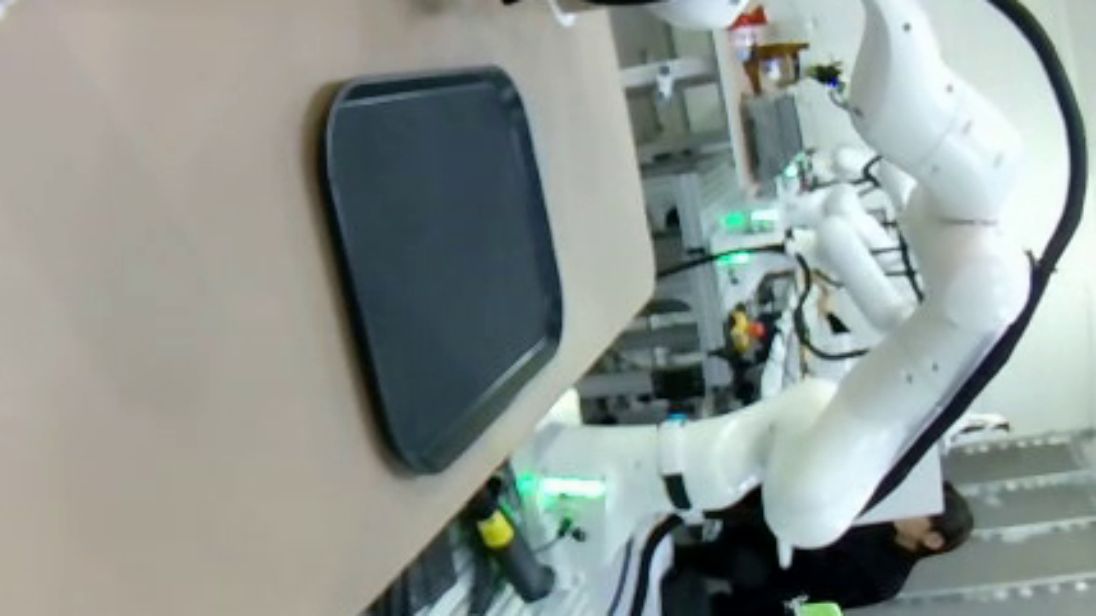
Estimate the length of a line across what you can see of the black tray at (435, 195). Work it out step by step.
True span ≈ 26.4 cm
Opposite edges: (408, 74), (482, 430)
Span in pixels = √((482 - 408)² + (430 - 74)²) = 364 px
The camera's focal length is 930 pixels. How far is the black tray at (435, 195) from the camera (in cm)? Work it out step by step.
Distance from the camera = focal length · true span / span in pixels = 930 · 26.4 / 364 = 67.5 cm
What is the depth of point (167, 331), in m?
0.418
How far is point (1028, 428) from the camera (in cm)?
470.0
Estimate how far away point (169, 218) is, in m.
0.427
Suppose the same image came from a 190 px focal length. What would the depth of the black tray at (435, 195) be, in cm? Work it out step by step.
Distance from the camera = focal length · true span / span in pixels = 190 · 26.4 / 364 = 13.8 cm
